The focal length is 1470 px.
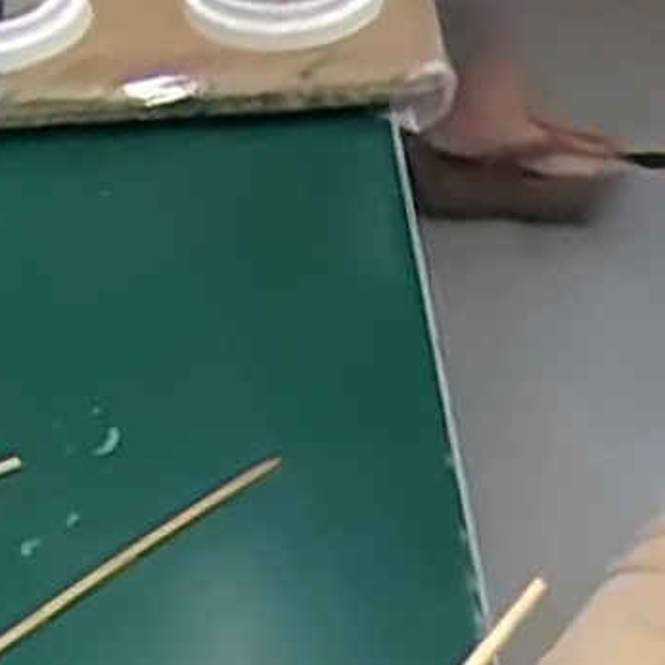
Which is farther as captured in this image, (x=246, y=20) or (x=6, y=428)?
(x=6, y=428)

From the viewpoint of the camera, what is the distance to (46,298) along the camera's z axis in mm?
561

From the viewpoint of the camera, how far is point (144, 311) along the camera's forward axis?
60.4cm

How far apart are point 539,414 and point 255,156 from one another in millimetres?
1444

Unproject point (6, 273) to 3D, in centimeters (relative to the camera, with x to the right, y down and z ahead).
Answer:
(-11.7, -2.1, 53.9)

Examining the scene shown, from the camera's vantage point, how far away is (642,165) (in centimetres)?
213.3

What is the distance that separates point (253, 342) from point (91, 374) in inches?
3.42

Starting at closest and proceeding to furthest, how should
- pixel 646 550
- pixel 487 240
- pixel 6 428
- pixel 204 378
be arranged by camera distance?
pixel 646 550, pixel 6 428, pixel 204 378, pixel 487 240

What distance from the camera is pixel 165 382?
647 millimetres

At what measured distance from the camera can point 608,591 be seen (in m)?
0.327

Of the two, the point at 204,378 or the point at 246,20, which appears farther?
the point at 204,378

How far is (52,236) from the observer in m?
0.538

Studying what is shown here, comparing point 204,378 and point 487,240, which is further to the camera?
point 487,240

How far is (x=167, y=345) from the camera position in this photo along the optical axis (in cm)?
63.2

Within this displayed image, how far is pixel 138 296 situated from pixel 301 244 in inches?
3.46

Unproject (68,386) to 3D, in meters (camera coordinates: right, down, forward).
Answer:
(-0.108, 0.022, 0.607)

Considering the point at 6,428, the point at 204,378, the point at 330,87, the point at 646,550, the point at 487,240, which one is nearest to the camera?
the point at 646,550

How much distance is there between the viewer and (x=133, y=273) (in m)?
0.582

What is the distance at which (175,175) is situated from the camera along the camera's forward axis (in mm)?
557

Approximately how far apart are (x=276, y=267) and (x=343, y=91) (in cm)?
13.7

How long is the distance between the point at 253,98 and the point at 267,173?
0.089 m

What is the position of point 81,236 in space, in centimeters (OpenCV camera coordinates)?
(-9.1, -3.4, 54.6)

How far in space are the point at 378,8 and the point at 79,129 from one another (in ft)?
0.387
